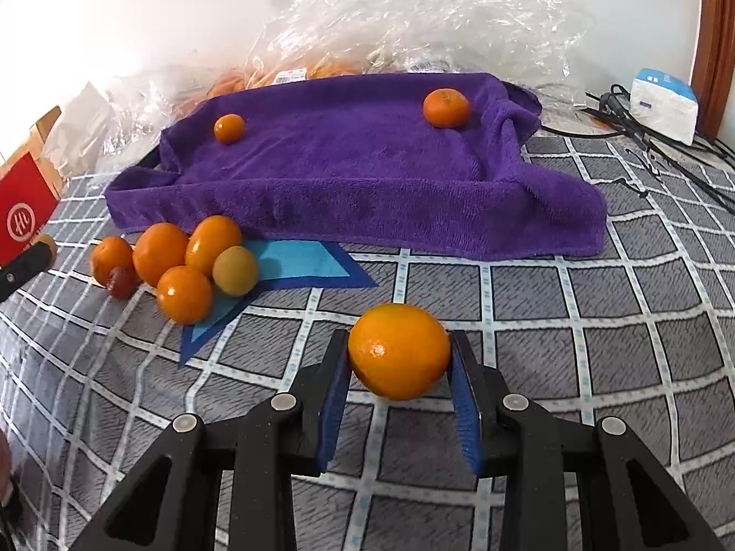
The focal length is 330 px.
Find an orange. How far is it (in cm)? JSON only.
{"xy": [397, 344], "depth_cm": 10.0}
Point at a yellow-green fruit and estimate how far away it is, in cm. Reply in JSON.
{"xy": [235, 269], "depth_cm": 15.8}
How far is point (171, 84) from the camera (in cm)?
34.1
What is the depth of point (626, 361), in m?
0.119
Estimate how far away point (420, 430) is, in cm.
11.4
